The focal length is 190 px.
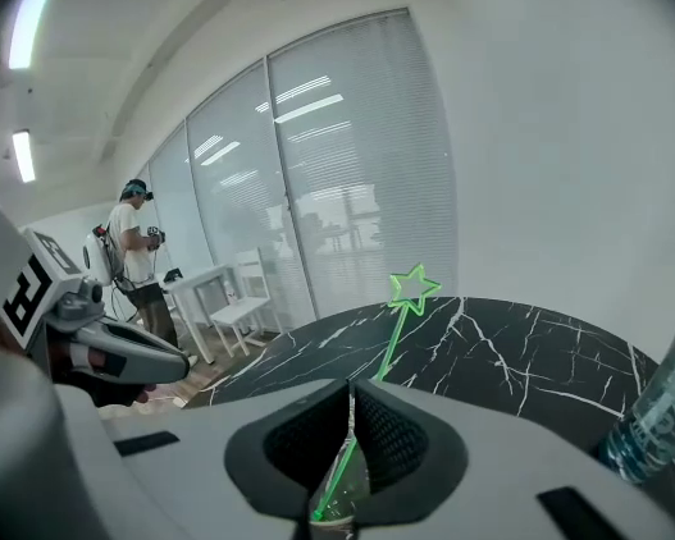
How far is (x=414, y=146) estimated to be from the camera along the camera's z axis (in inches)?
39.00

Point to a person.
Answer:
(135, 247)

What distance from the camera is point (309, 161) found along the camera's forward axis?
4.103 ft

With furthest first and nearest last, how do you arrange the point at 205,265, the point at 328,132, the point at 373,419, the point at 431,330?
the point at 205,265
the point at 328,132
the point at 431,330
the point at 373,419

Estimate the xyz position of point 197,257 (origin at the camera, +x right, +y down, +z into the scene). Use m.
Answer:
(-1.619, -0.161, 2.006)

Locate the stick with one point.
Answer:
(396, 332)

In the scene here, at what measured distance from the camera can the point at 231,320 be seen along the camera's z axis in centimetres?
130.3

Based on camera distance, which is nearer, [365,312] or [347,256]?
[365,312]

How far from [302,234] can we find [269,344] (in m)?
1.13

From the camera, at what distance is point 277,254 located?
156.9 centimetres

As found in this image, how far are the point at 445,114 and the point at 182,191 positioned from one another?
2.52m

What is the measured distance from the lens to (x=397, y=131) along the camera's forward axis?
1.00 metres

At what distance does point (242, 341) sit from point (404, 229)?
139.3 cm

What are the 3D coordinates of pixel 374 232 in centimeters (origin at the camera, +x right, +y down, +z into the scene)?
(24.0, -24.9, 123.8)

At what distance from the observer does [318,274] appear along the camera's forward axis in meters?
1.49

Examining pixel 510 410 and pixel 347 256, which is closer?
pixel 510 410

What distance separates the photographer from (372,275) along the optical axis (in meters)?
1.34

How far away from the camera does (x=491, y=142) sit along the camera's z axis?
763 millimetres

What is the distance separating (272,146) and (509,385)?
1.72m
